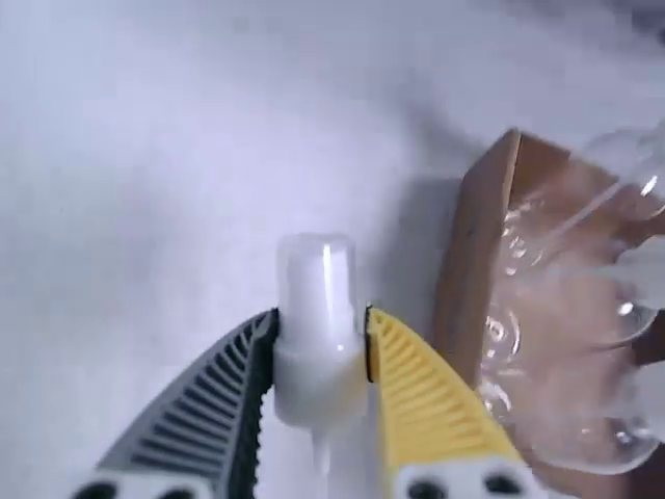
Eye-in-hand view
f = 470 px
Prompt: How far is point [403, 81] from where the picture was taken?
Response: About 275 mm from the camera.

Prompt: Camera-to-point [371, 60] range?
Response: It's about 275 mm away.

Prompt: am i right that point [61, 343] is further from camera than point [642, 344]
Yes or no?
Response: no

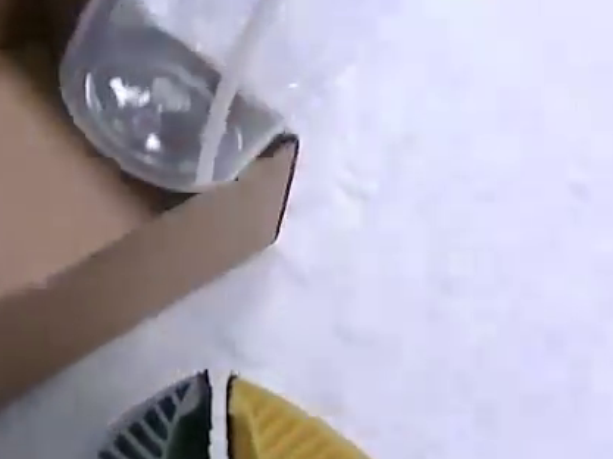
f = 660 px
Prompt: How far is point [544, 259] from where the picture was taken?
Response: About 283 mm from the camera.

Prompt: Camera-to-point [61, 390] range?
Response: It's about 224 mm away.

